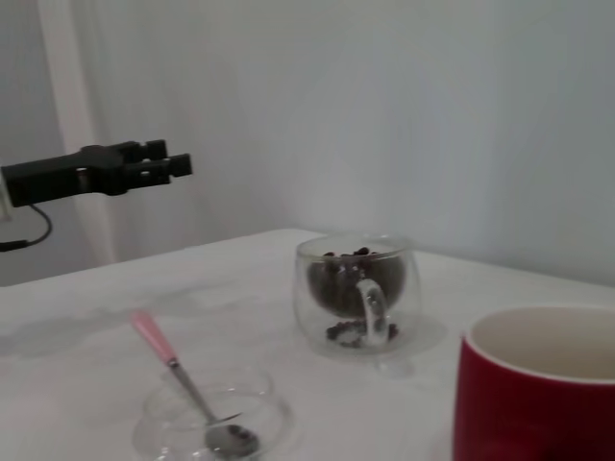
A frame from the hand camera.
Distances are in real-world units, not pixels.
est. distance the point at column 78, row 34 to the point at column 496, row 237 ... 104.9 centimeters
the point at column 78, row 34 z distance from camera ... 125.6 centimeters
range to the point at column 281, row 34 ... 76.0 centimeters
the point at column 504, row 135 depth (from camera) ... 55.2 centimeters
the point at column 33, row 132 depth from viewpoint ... 133.8 centimeters
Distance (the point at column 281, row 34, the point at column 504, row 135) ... 34.7 centimeters
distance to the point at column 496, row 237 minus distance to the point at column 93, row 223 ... -81.8 centimeters
